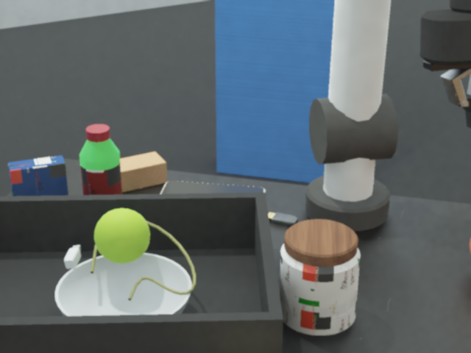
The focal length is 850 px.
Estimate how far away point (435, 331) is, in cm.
90.9
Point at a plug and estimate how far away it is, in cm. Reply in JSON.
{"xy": [282, 219], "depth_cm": 111.3}
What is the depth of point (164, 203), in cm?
102.3
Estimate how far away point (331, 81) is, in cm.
104.8
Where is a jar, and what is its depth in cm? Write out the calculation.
Pixel: (319, 277)
Edges: (317, 336), (321, 219)
Span in the image = sqrt((321 - 317)^2 + (336 - 219)^2) = 117 px
True span ≈ 12.4 cm
Depth = focal length * true span / span in the image = 850 * 12.4 / 117 = 90.1 cm
